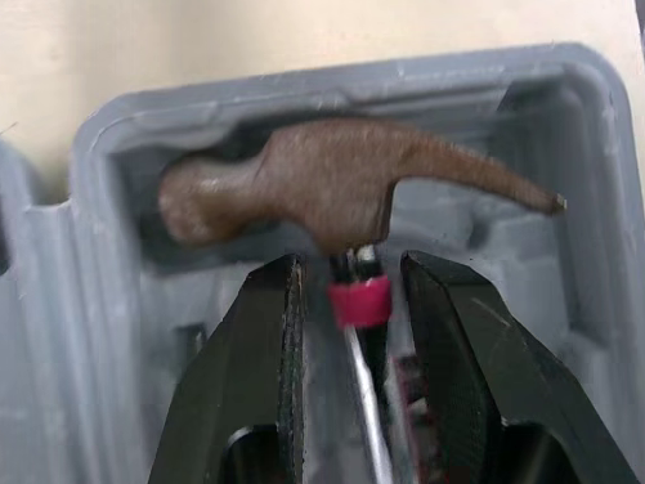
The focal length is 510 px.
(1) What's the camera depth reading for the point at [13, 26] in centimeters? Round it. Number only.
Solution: 11
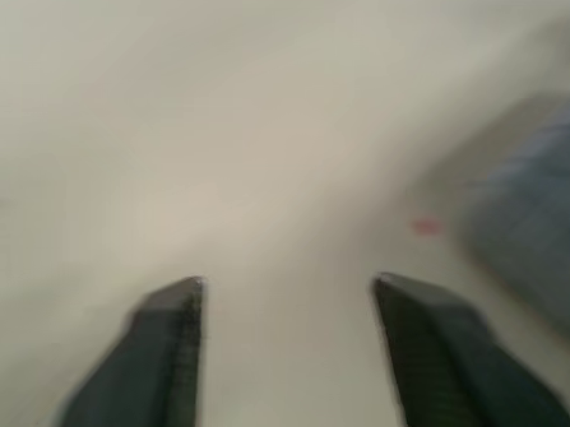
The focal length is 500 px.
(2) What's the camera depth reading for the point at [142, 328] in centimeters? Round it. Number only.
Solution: 7
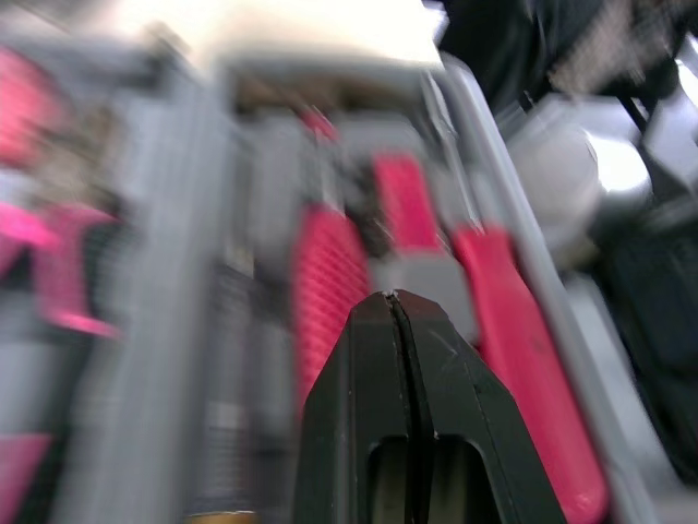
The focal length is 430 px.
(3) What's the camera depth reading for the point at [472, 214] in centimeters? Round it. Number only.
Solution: 16
